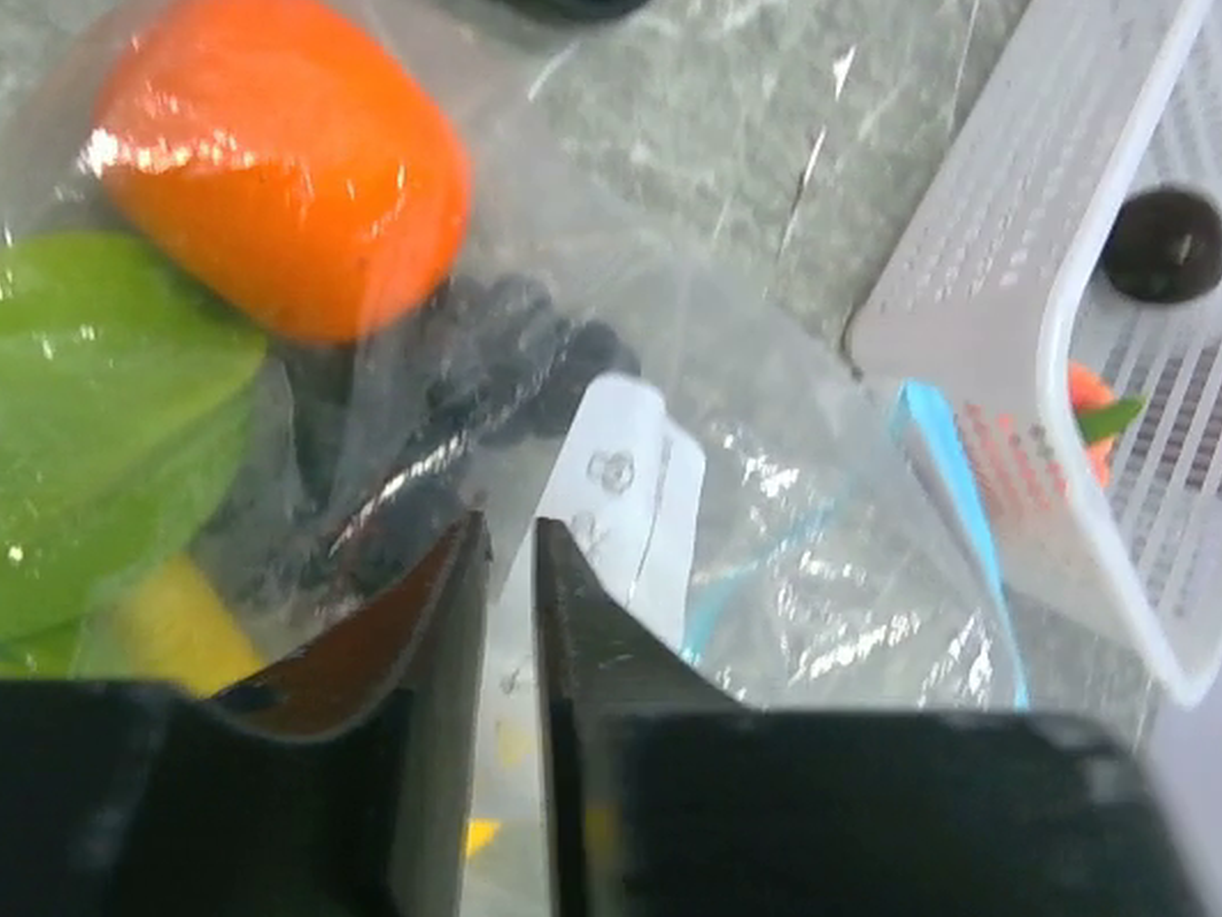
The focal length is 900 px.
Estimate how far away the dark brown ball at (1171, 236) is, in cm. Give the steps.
True span ≈ 6.4 cm
Edge pixels: (1149, 304), (1188, 188)
Apparent span = sqrt((1188 - 1149)^2 + (304 - 188)^2) = 122 px
Depth = focal length * true span / apparent span = 900 * 6.4 / 122 = 47.2 cm
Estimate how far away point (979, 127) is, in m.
0.40
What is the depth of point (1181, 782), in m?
0.70
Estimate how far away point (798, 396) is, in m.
0.37
